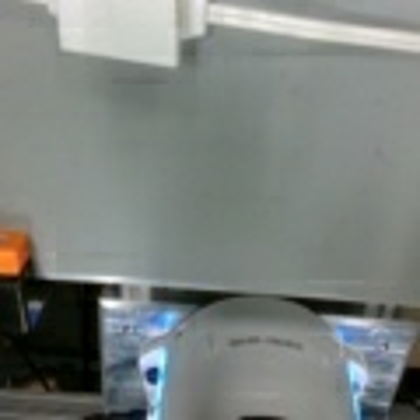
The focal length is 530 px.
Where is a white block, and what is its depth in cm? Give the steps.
Pixel: (138, 29)
Edge pixels: (61, 33), (176, 33)
Apparent size = 176 − 61 = 115 px
True size ≈ 4.1 cm
Distance from the camera = focal length × true size ÷ apparent size = 530 × 4.1 ÷ 115 = 18.9 cm
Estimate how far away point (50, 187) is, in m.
0.247
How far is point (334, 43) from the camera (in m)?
0.211
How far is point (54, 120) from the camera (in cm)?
23.0
